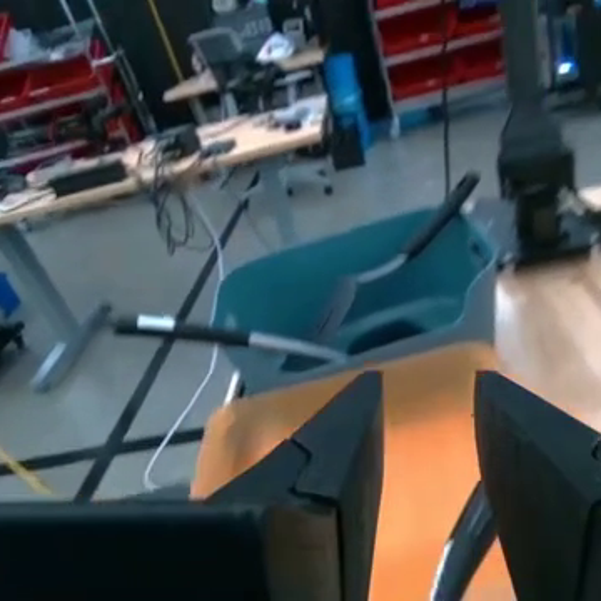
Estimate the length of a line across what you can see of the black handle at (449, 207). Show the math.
True span ≈ 11.6 cm
Edge pixels: (408, 257), (478, 174)
Span in the image = sqrt((478 - 408)^2 + (257 - 174)^2) = 109 px
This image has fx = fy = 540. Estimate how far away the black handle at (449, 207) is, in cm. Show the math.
Distance = focal length * true span / span in the image = 540 * 11.6 / 109 = 57.5 cm
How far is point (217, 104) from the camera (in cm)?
439.8
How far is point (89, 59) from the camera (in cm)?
413.9
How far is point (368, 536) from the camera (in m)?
0.081
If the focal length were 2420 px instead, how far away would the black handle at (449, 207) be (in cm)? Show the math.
Distance = focal length * true span / span in the image = 2420 * 11.6 / 109 = 257.5 cm
